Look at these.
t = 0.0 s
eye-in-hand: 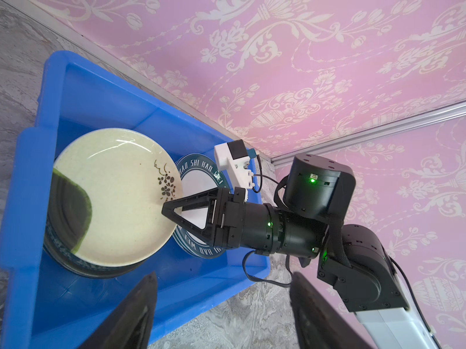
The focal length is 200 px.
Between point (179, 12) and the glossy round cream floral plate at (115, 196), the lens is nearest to the glossy round cream floral plate at (115, 196).
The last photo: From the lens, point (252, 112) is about 54.4 cm away.
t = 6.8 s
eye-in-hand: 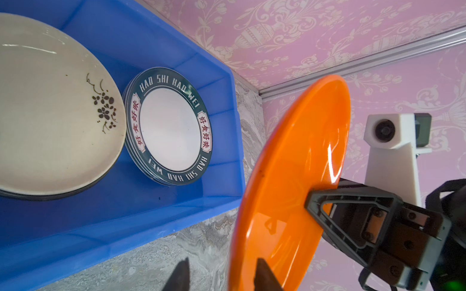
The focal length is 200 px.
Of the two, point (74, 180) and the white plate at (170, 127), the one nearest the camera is point (74, 180).
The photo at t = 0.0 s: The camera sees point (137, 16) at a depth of 28.2 cm.
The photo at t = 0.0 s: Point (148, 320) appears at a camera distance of 8.4 cm.
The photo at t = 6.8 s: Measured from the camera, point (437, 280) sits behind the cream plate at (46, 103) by 2.9 cm.
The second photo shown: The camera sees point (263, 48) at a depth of 57.7 cm.
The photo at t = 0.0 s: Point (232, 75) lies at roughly 41.0 cm from the camera.
